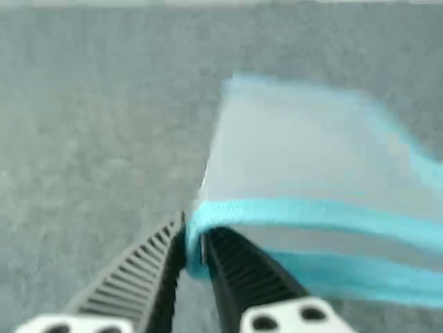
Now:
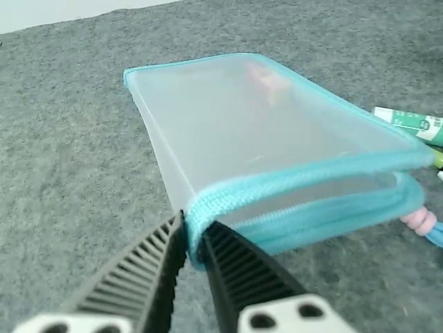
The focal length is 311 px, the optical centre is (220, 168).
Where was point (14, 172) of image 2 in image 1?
[43, 150]
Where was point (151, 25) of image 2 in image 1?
[191, 27]
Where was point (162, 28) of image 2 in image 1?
[201, 32]
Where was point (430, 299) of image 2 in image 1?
out of view
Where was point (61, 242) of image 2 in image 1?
[82, 227]
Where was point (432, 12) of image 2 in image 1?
out of view
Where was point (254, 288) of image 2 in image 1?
on the gripper
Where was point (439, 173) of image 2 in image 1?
out of view
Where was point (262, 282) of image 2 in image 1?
on the gripper
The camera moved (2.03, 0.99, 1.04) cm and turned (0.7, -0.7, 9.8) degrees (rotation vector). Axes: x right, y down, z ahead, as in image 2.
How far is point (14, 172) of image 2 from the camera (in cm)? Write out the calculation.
In image 1: (43, 150)
Lens distortion: small
Corrected for the turn = (43, 150) rotated by (-0.7, 0.7, -9.8) degrees = (48, 184)
Disparity in x = 48 - 14 = 34 px
Pixels from centre = 48 - 220 = -172 px
Depth = (focal length * move right - pixels from centre * move ahead) / disparity = (311 * 2.03 - (-172) * 1.04) / 34 = (631.33 - (-178.88)) / 34 = 810.21 / 34 = 23.8 cm
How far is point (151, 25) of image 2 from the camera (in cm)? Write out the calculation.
In image 1: (191, 27)
Lens distortion: small
Corrected for the turn = (191, 27) rotated by (-0.7, 0.7, -9.8) degrees = (172, 38)
Disparity in x = 172 - 151 = 21 px
Pixels from centre = 172 - 220 = -48 px
Depth = (focal length * move right - pixels from centre * move ahead) / disparity = (311 * 2.03 - (-48) * 1.04) / 21 = (631.33 - (-49.92)) / 21 = 681.25 / 21 = 32.4 cm
